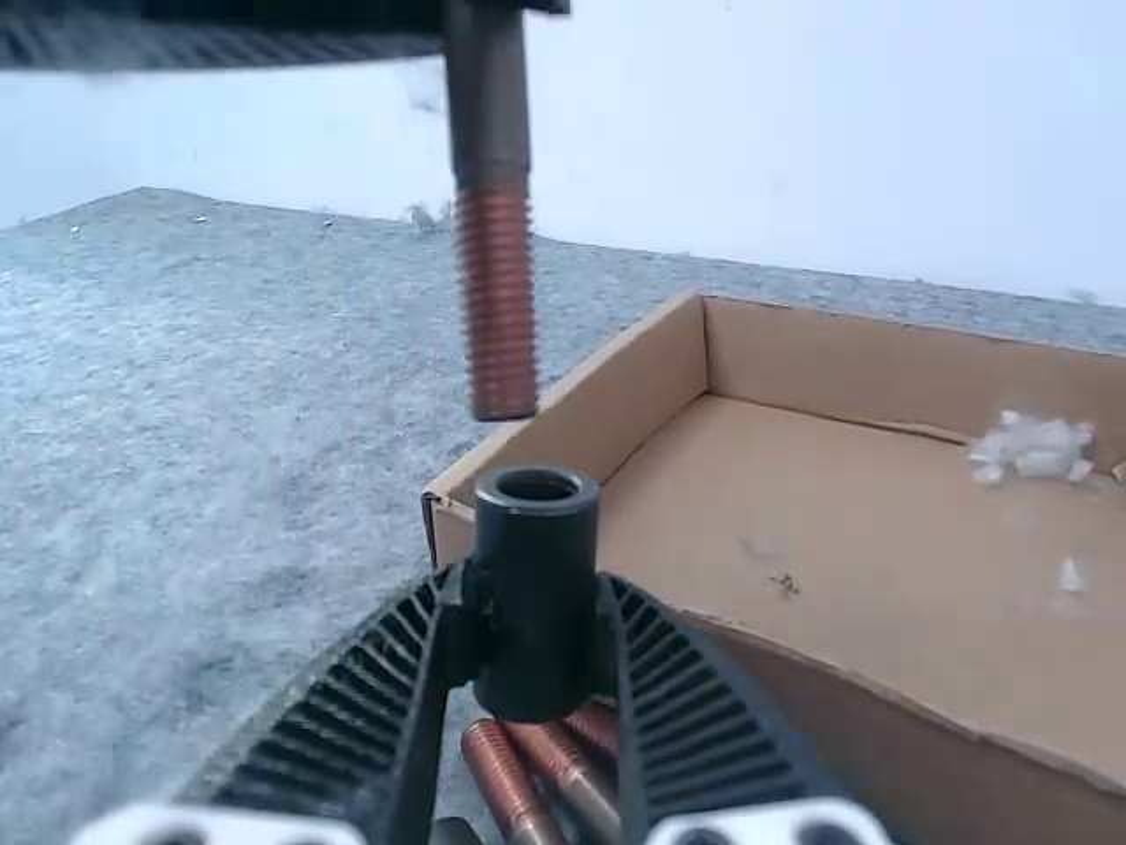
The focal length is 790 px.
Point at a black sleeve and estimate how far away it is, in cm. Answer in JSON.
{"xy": [533, 573], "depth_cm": 11.3}
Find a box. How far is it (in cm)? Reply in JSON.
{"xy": [827, 527], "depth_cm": 22.9}
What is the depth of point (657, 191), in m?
0.453
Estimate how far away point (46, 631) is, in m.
0.211
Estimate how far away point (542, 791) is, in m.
0.157
